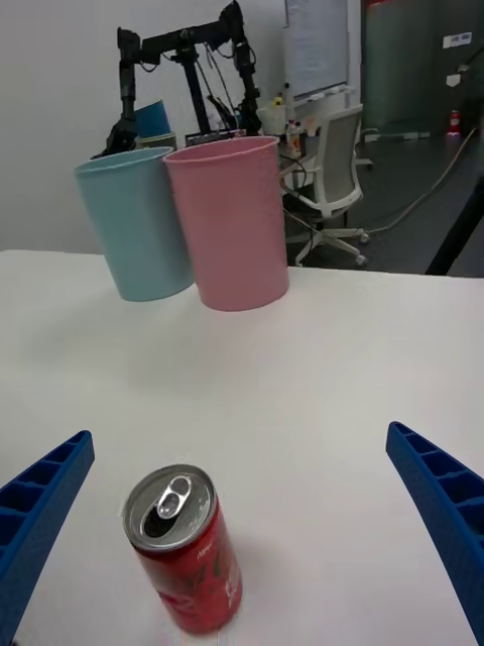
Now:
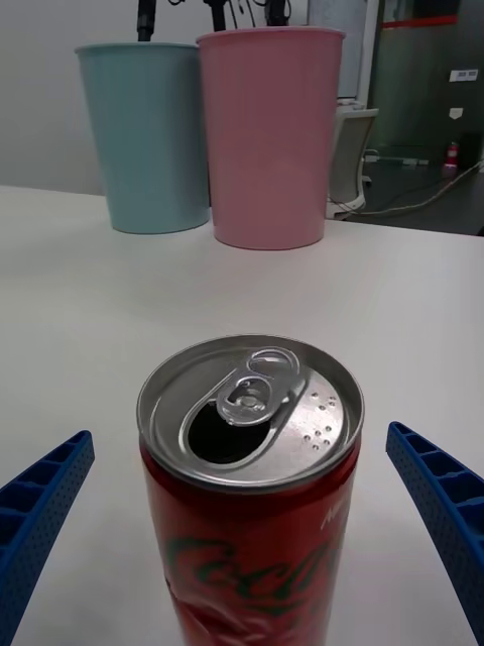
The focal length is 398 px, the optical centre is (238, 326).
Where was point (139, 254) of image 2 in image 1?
[141, 325]
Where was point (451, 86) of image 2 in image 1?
[445, 52]
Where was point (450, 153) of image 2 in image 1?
[452, 122]
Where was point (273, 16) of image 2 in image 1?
[241, 65]
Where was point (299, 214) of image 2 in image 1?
[262, 280]
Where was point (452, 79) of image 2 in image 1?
[445, 45]
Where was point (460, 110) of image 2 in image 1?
[457, 77]
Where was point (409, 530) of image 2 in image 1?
[300, 540]
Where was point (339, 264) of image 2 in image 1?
[295, 320]
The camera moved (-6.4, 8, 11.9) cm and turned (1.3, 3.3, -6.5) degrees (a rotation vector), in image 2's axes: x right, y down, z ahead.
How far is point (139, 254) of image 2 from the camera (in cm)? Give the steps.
Match in image 1: (141, 325)
Lens distortion: small
Corrected for the turn = (141, 325) rotated by (-1.3, -3.3, 6.5) degrees = (117, 322)
Disparity in y = 322 − 254 = 68 px
Pixels from centre = 322 − 326 = -4 px
Depth = (focal length × move down − pixels from centre × move ahead) ÷ disparity = (398 × 8 − (-4) × 11.9) ÷ 68 = (3184 − (-47.6)) ÷ 68 = 3231.6 ÷ 68 = 47.5 cm
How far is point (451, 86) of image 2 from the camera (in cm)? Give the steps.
Match in image 1: (445, 52)
Lens distortion: too large to triangulate
Estimated depth ≈ 554.9 cm
